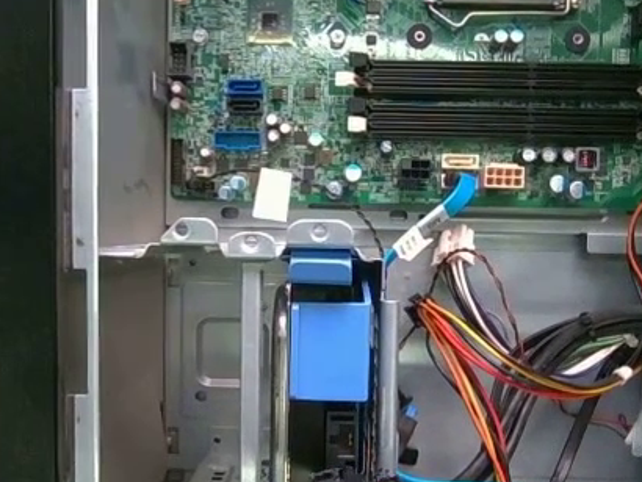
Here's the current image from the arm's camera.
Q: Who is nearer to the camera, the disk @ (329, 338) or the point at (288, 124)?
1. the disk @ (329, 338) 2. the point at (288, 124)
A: 1.
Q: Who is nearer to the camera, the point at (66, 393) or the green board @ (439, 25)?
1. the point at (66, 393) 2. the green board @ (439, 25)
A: 1.
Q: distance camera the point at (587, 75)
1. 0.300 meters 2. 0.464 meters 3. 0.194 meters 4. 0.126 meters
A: 1.
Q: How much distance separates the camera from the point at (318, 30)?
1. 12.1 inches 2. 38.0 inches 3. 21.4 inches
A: 1.
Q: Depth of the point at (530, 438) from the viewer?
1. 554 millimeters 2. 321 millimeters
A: 2.
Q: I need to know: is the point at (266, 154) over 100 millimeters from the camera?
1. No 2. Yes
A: 2.
